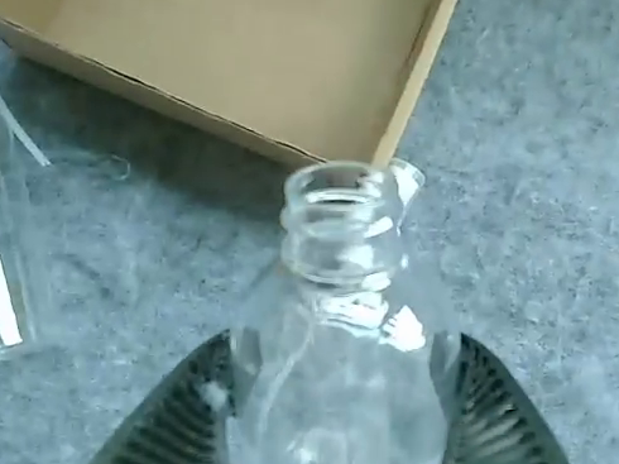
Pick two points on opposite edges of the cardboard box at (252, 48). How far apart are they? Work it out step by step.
Actual size ≈ 15.5 cm
Endpoints: (15, 48), (437, 48)
Size in pixels = 437 − 15 = 422 px
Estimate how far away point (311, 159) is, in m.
0.202
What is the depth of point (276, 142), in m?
0.198
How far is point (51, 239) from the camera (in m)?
0.216
